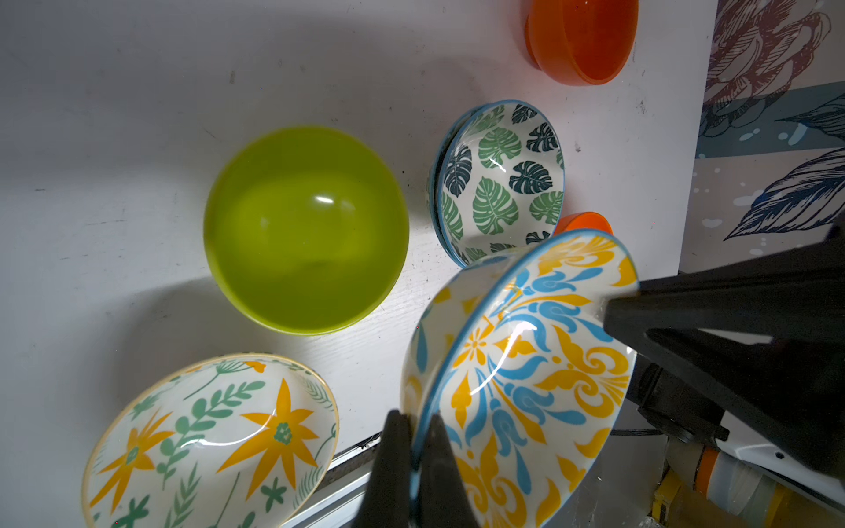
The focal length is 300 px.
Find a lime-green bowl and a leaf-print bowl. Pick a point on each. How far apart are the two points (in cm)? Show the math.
Lime-green bowl: at (306, 229), depth ≈ 20.6 cm
Leaf-print bowl: at (500, 183), depth ≈ 25.0 cm
Offset across the image ≈ 15.3 cm
Depth offset = 25.0 - 20.6 = 4.4 cm
Total distance = sqrt(offset across the image^2 + depth offset^2) = sqrt(15.3^2 + 4.4^2) = 15.9 cm
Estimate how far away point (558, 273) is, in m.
0.14
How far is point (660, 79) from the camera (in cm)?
40.3
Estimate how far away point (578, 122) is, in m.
0.34
